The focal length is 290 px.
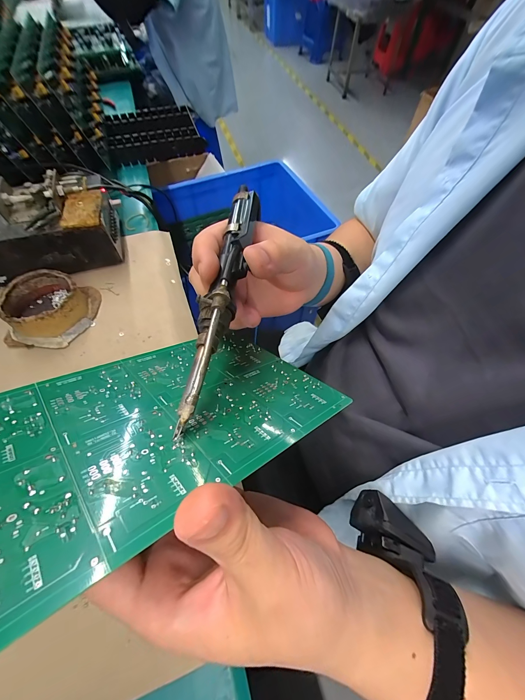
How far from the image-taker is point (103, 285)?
39.4 cm

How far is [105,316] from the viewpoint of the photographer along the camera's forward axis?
36.4cm

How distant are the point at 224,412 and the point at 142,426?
0.146ft

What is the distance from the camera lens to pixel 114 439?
0.143m

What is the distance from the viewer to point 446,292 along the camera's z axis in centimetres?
22.3

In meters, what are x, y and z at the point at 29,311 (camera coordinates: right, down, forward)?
(-0.302, -0.049, 0.372)

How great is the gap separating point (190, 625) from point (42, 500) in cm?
8.1

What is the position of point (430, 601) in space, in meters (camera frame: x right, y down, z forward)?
(0.098, 0.147, 0.165)

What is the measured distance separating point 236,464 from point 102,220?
0.367m

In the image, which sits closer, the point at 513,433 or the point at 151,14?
the point at 513,433

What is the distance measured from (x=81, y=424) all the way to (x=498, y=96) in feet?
1.068

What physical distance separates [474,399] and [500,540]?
0.308 ft

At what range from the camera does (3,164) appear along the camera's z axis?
459 mm

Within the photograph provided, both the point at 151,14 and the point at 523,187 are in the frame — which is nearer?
the point at 523,187

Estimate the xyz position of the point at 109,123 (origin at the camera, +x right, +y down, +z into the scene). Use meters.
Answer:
(-0.302, -0.449, 0.570)

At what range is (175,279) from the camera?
0.415 meters

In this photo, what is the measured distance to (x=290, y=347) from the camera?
532mm

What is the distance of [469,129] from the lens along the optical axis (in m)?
0.207

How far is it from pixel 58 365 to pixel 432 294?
0.396 metres

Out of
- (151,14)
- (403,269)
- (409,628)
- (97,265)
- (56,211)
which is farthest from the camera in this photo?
(151,14)

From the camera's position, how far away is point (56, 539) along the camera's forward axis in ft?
0.328

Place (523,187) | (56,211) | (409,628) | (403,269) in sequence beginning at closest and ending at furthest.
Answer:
(409,628)
(523,187)
(403,269)
(56,211)
